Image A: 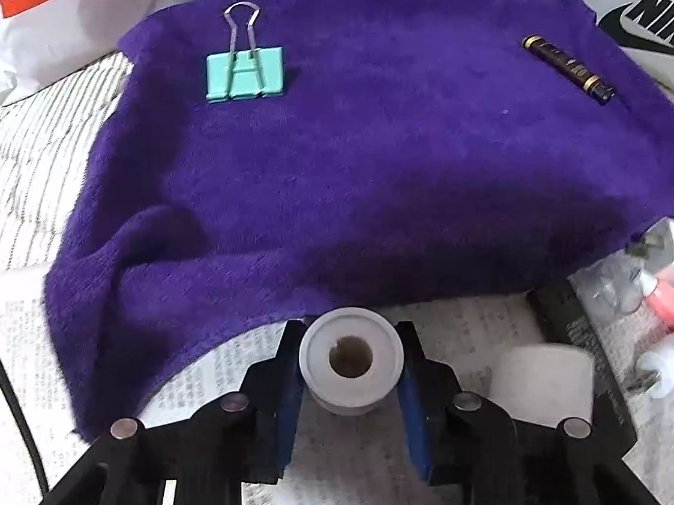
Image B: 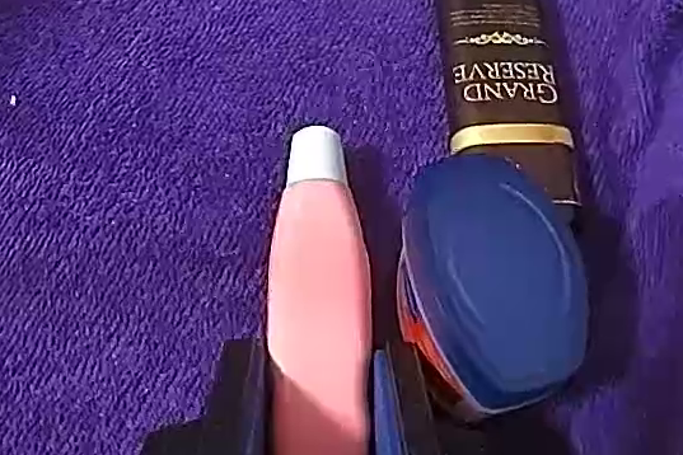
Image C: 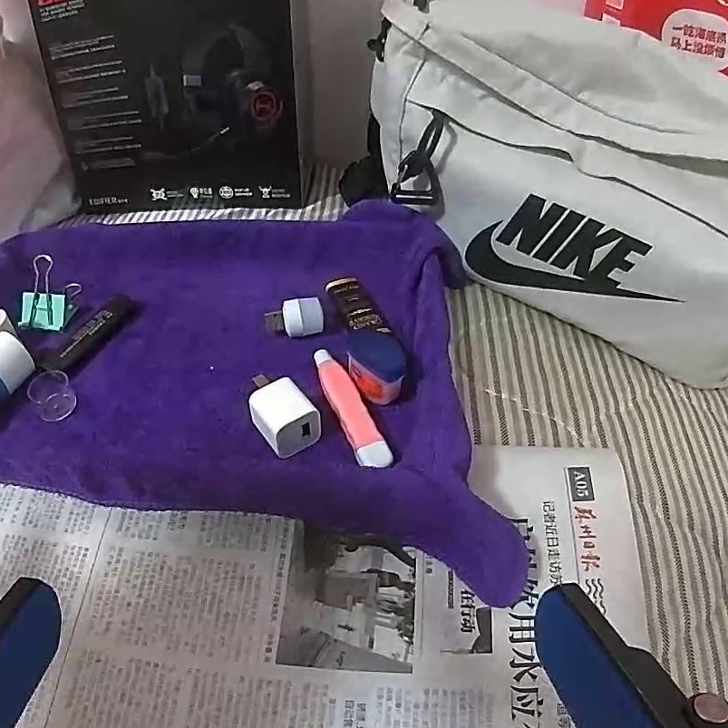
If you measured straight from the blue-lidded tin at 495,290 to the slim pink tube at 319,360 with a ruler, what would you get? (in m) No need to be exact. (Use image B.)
approx. 0.03m

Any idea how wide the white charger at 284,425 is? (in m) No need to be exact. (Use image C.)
approx. 0.03m

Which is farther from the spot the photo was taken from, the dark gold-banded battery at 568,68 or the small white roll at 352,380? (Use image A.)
the dark gold-banded battery

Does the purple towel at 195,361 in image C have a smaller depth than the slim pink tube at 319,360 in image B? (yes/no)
no

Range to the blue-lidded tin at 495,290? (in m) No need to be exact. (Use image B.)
approx. 0.10m

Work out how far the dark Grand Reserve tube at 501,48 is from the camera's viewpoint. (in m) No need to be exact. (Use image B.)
approx. 0.15m

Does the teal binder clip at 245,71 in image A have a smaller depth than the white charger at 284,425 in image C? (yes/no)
yes

